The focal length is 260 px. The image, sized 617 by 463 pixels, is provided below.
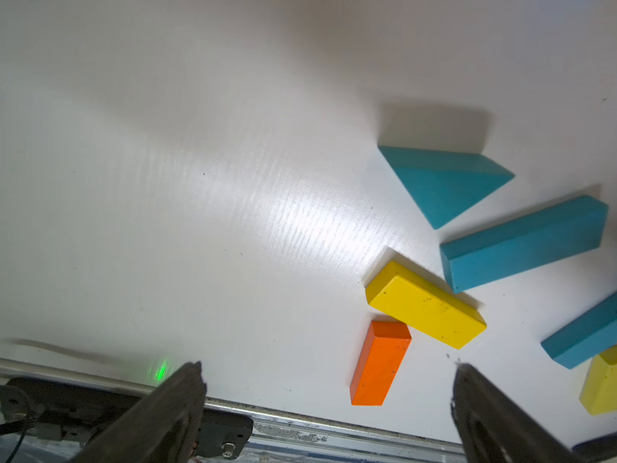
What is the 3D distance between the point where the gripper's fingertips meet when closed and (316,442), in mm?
259

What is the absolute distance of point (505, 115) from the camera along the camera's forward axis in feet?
0.401

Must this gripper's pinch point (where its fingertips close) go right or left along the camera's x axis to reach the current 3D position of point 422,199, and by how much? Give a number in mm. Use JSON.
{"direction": "right", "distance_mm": 45}

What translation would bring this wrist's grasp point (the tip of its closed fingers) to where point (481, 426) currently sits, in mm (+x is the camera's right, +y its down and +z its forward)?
(45, 5, -20)

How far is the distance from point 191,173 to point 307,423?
25.7 centimetres

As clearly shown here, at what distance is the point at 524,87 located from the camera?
11.6 centimetres

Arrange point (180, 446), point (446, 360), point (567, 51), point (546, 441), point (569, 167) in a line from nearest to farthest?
point (546, 441) < point (180, 446) < point (567, 51) < point (569, 167) < point (446, 360)

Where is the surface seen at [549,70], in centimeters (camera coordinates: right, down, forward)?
(11.3, -7.1, 11.2)

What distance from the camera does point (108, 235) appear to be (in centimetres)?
16.1

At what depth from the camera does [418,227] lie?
155 mm

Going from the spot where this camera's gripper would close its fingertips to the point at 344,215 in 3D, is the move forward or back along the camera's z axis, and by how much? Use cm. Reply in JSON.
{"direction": "forward", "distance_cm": 5.6}

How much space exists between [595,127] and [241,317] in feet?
0.781

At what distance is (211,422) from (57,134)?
24.0cm

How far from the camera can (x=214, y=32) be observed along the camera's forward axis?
111 mm

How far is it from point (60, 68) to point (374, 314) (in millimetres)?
212

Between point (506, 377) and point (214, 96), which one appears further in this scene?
point (506, 377)

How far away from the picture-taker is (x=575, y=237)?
0.456 feet

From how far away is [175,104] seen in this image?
125 mm

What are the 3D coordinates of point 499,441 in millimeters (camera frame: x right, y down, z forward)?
(52, 54, 67)

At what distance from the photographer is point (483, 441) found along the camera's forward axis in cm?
7.5

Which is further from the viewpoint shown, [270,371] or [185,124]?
[270,371]

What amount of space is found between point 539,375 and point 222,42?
1.161ft

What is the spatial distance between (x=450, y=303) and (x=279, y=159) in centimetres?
14.3

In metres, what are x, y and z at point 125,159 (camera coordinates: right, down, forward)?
(-0.092, -0.034, 0.138)

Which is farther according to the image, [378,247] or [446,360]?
[446,360]

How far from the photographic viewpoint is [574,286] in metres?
0.179

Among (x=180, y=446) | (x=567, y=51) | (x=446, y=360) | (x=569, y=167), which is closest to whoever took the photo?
(x=180, y=446)
